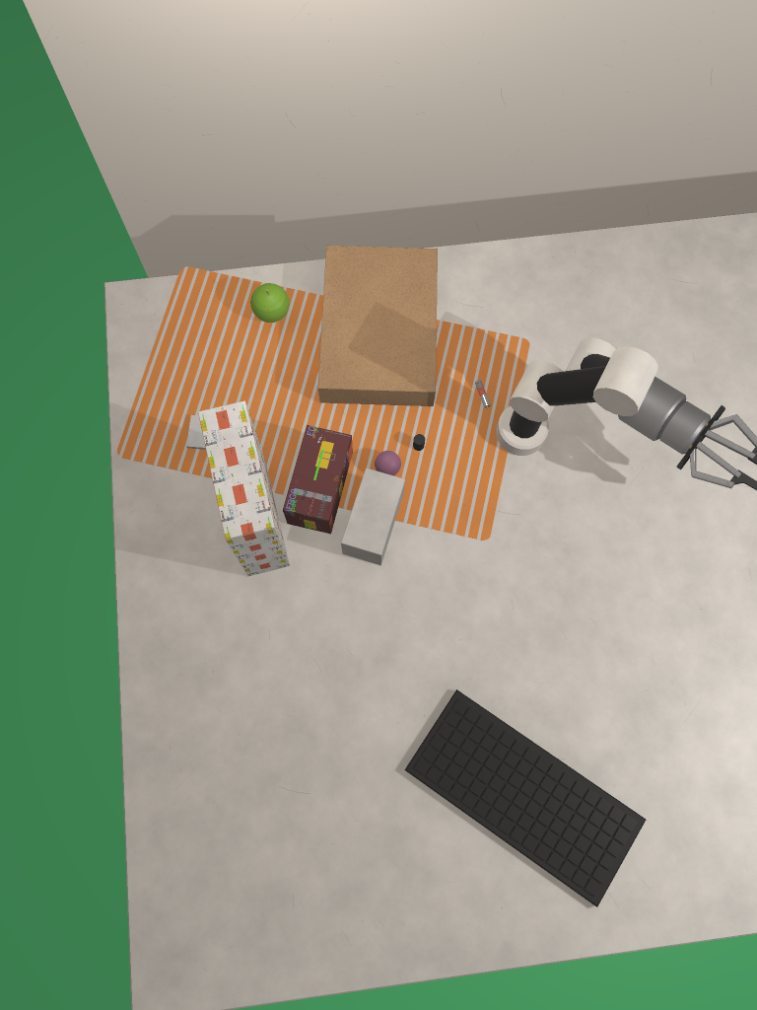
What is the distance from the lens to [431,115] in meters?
1.50

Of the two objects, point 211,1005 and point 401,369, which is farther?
point 401,369

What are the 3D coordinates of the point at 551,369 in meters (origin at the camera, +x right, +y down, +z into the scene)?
(0.232, -0.182, 1.166)

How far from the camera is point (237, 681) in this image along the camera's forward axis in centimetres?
122.1

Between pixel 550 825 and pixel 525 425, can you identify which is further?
pixel 525 425

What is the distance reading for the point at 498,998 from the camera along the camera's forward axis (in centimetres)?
184.5

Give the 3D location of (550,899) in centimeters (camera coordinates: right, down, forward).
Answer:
(22.6, 51.6, 113.8)

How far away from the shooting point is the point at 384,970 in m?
1.11

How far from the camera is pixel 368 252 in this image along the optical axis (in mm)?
1368

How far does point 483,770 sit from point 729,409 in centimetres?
67.2

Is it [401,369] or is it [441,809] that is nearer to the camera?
[441,809]

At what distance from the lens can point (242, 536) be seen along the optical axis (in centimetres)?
107.3

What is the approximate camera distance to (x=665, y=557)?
127.7 centimetres

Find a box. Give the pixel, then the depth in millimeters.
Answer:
[373,516], 1227 millimeters

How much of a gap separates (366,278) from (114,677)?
1.19m

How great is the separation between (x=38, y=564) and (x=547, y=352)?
4.541 feet

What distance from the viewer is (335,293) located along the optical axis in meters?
1.34

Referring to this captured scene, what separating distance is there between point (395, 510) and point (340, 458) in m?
0.11
